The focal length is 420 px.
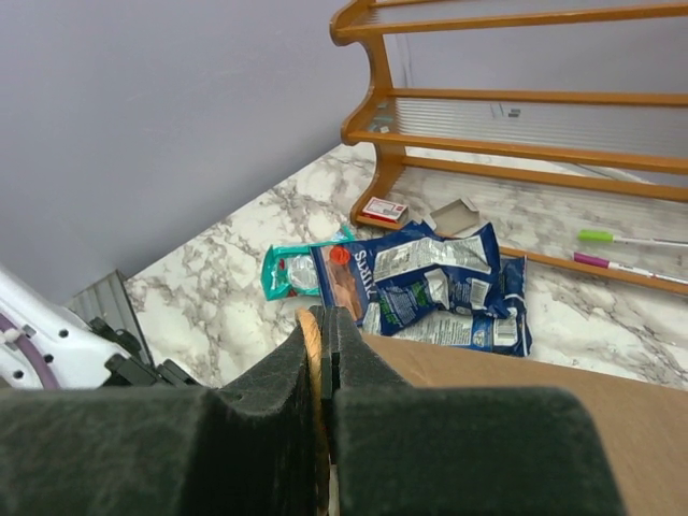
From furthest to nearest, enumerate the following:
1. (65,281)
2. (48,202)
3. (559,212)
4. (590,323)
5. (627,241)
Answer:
(65,281) > (48,202) > (559,212) > (627,241) > (590,323)

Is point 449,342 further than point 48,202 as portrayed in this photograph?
No

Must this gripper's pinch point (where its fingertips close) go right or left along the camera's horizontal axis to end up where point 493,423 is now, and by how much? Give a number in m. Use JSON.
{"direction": "right", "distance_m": 0.018}

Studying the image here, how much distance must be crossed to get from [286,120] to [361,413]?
35.41 inches

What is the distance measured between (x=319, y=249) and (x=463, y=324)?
0.752 feet

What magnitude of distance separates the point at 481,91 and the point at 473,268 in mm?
284

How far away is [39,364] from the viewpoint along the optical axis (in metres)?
0.269

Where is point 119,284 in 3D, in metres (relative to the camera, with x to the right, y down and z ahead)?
(-0.432, 0.047, 0.804)

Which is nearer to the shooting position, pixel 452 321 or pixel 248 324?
pixel 452 321

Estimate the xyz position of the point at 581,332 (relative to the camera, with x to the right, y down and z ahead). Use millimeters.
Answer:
(276, 85, 492)

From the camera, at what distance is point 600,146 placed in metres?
0.491

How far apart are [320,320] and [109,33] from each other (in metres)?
0.726

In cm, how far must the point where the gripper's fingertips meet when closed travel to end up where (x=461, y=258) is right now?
38.7

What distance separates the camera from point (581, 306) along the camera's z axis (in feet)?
1.689

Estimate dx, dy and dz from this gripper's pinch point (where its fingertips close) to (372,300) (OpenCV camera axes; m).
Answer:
(0.043, 0.037, 0.425)

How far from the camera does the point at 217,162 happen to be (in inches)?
32.95

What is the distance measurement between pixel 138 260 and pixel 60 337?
0.612 metres

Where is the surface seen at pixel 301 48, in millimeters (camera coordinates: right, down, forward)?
(-86, -409, 815)

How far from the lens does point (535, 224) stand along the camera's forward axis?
24.52 inches

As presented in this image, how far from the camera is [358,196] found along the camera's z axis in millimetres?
787

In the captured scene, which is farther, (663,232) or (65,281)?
(65,281)

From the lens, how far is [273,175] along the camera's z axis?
3.015 ft

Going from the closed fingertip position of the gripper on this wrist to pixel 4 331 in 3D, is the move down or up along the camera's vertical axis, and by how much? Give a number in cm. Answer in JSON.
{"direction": "down", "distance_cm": 2.7}

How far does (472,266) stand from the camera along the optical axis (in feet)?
1.653

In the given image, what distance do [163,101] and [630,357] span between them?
78.3cm

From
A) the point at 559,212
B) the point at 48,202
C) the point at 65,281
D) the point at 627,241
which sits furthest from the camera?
the point at 65,281

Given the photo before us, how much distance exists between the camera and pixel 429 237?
0.548 metres
